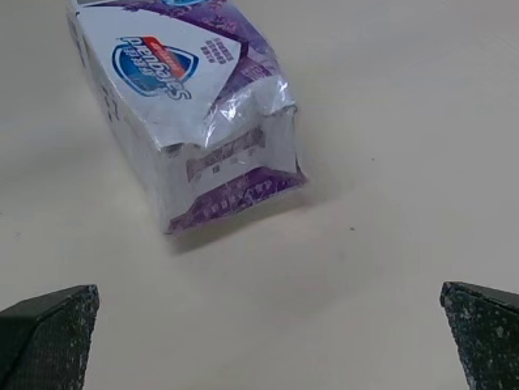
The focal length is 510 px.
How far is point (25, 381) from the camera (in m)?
0.068
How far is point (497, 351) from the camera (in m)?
0.084
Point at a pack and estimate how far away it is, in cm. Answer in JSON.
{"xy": [186, 98], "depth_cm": 15.9}
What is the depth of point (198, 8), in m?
0.187
